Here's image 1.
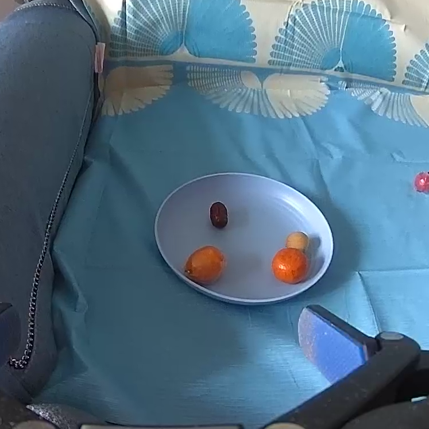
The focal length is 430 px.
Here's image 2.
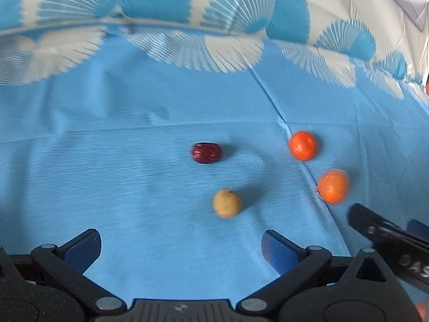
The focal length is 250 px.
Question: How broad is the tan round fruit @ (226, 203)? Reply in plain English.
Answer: In reality, the tan round fruit @ (226, 203) is 2.7 centimetres wide.

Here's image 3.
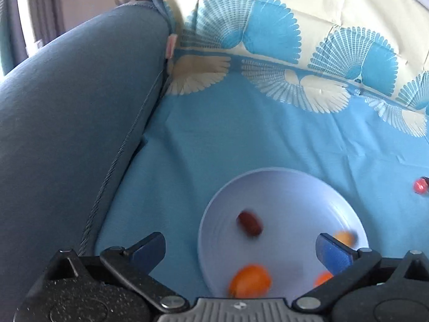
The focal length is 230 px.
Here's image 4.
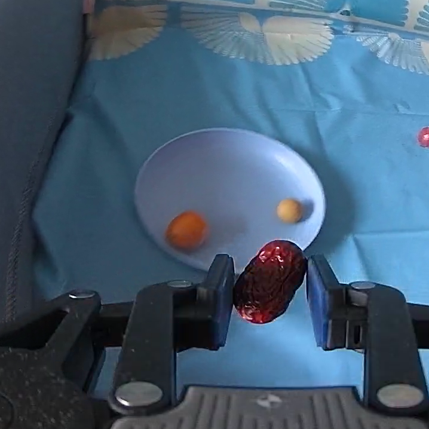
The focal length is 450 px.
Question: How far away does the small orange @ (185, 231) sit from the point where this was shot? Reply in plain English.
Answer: The distance from the camera to the small orange @ (185, 231) is 41.5 centimetres.

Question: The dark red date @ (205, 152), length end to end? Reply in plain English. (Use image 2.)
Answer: In the real world, the longest dimension of the dark red date @ (205, 152) is about 3.3 centimetres.

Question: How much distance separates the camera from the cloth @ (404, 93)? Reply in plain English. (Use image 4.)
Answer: Measured from the camera, the cloth @ (404, 93) is 70.3 centimetres away.

